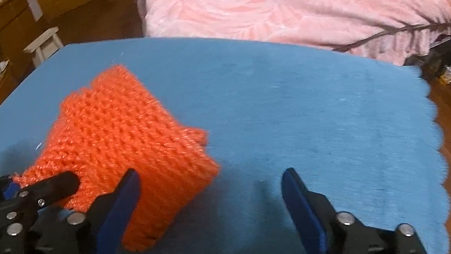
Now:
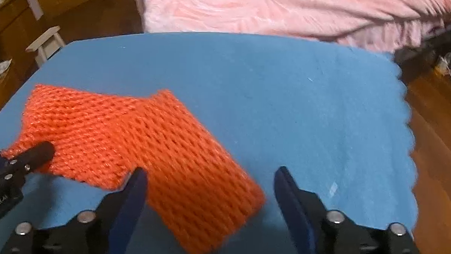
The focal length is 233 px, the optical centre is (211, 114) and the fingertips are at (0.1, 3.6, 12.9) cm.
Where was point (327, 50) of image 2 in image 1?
[351, 62]
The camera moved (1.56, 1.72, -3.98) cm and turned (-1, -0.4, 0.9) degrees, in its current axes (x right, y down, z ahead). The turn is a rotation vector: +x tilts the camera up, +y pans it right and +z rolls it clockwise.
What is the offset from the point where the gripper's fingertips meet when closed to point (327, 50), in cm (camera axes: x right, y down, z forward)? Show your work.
Same point in image 1: (351, 62)
Lens distortion: too large to triangulate
Depth by eye ≈ 26.5 cm
Right of the camera ≈ 14.9 cm
Down from the camera ≈ -8.2 cm
From the fingertips = (right, down, depth) − fingertips = (14.9, -8.2, 26.5) − (0.1, 3.6, 12.9) = (14.8, -11.8, 13.6) cm
Between the fingers? no
